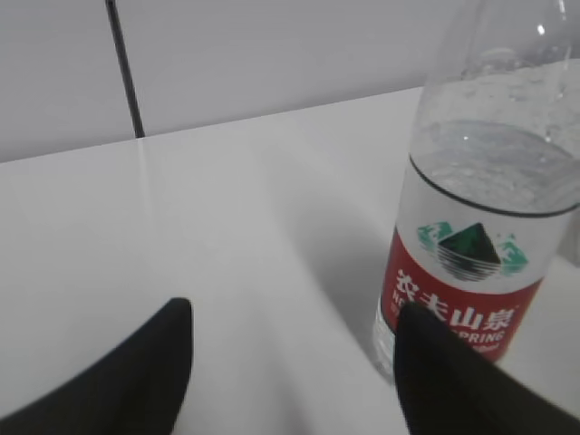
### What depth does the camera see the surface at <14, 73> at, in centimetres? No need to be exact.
36 centimetres

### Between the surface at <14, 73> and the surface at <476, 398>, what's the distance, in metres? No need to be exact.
0.40 metres

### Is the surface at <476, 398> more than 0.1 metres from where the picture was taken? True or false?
false

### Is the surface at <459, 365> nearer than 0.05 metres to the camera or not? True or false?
false

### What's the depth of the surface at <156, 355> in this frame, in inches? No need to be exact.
4 inches

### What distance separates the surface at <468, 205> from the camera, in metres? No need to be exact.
0.15 metres

